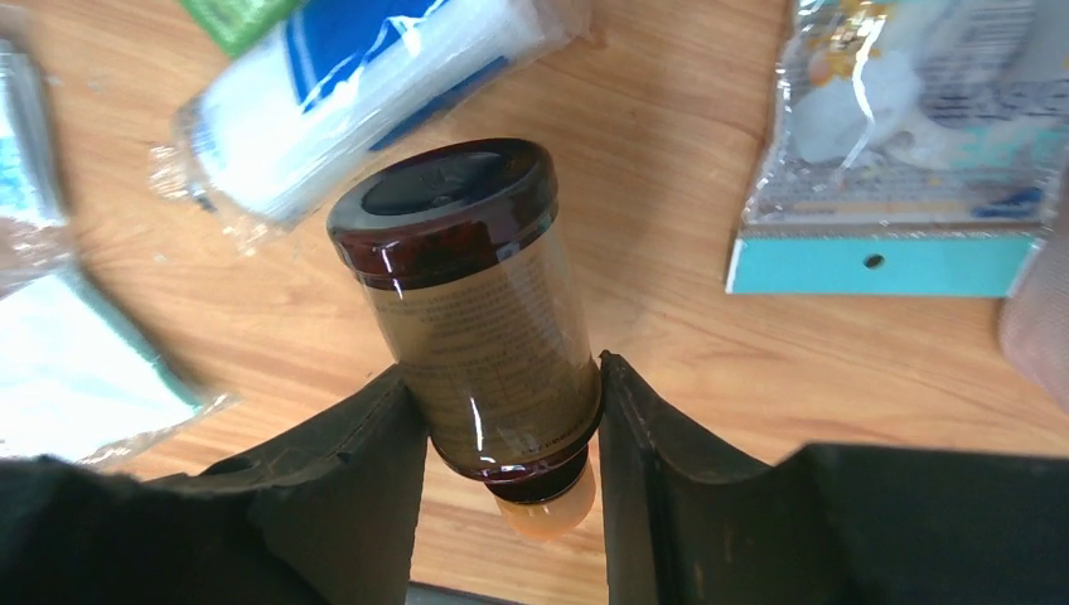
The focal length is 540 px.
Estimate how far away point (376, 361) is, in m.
0.190
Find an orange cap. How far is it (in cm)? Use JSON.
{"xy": [543, 509], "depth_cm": 13.3}
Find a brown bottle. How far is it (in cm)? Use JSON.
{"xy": [468, 291], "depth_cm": 9.9}
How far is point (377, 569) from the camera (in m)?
0.095
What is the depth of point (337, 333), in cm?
18.4
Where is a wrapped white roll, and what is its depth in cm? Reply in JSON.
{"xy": [367, 90], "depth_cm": 10.9}
